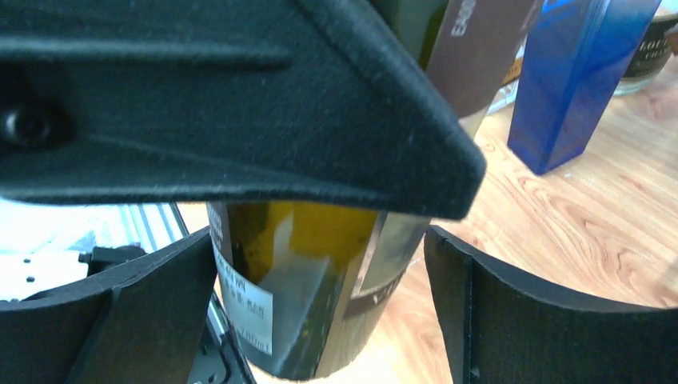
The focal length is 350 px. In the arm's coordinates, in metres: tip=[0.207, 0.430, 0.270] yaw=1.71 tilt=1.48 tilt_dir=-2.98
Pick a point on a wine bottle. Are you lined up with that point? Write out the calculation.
Wine bottle: pixel (314, 258)
Going straight down, the gripper lands at: (399, 345)
Gap right in the image ≈ 0.016 m, after correcting for the viewing angle (in raw pixels, the point is left of the landing spot)
Gap up in the image ≈ -0.033 m, after correcting for the viewing angle (in raw pixels, the point is above the landing spot)
Image right, in the arm's axes = (cos(yaw), sin(yaw)) = (cos(1.71), sin(1.71)) = (-0.139, 0.990)
Image up, in the arm's axes = (-sin(yaw), cos(yaw)) = (-0.990, -0.139)
Move = gap right · image right + gap up · image up = 0.016 · (-0.139, 0.990) + (-0.033) · (-0.990, -0.139) = (0.030, 0.020) m
Target = tip + move = (0.207, 0.430) + (0.030, 0.020) = (0.237, 0.450) m
Length of the move = √(0.030² + 0.020²) = 0.036 m
Lined up (within 0.02 m)? 0.036 ≥ 0.02, so no
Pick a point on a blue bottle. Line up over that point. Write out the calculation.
Blue bottle: pixel (584, 36)
Going straight down, the gripper lands at: (399, 345)
Gap right in the image ≈ 0.176 m
Gap up in the image ≈ 0.160 m
Image right, in the arm's axes = (cos(yaw), sin(yaw)) = (cos(1.71), sin(1.71)) = (-0.139, 0.990)
Image up, in the arm's axes = (-sin(yaw), cos(yaw)) = (-0.990, -0.139)
Move = gap right · image right + gap up · image up = 0.176 · (-0.139, 0.990) + 0.160 · (-0.990, -0.139) = (-0.183, 0.152) m
Target = tip + move = (0.207, 0.430) + (-0.183, 0.152) = (0.024, 0.582) m
Length of the move = √((-0.183)² + 0.152²) = 0.238 m
Already lined up (within 0.02 m)? 0.238 ≥ 0.02, so no
